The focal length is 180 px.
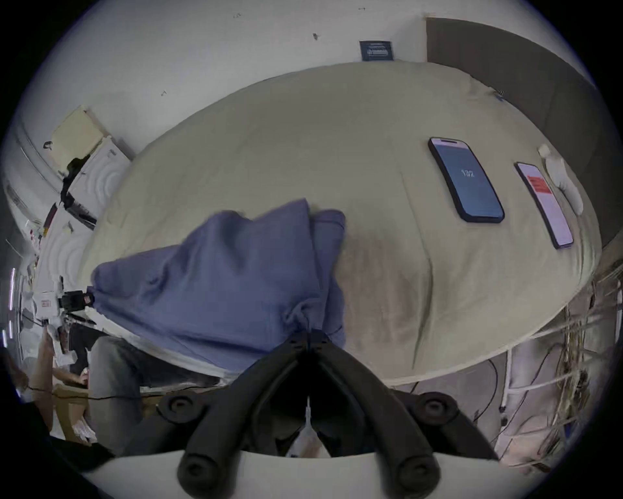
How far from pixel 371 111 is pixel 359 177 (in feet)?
0.607

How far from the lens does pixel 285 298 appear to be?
0.147 m

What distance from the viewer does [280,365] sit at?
2.71 inches

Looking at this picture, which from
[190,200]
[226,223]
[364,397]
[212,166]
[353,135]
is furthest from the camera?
[212,166]

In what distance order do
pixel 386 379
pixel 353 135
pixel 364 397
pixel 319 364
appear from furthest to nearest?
pixel 353 135 > pixel 386 379 > pixel 319 364 > pixel 364 397

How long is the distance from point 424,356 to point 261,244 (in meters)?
0.180

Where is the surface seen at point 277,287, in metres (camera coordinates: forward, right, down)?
(0.153, -0.029, 0.032)

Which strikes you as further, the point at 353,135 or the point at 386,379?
the point at 353,135

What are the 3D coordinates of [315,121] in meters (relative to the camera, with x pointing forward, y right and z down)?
(0.286, 0.006, -0.234)

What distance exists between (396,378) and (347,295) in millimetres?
86

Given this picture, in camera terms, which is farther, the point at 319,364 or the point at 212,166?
the point at 212,166

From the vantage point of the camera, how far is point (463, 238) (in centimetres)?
14.8

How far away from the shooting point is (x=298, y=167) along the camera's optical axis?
0.239 metres

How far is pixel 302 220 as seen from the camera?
0.175 m

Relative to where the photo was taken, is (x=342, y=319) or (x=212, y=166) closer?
(x=342, y=319)

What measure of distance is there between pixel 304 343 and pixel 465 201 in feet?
0.709

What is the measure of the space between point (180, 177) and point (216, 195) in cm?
18.9

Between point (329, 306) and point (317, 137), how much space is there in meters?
0.256

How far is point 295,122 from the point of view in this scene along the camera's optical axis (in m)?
0.303

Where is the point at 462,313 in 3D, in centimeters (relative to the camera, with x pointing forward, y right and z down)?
(12.2, 13.6, 5.7)

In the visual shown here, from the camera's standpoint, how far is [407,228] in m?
0.168

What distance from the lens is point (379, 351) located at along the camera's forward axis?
13.0 centimetres

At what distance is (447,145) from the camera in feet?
0.635
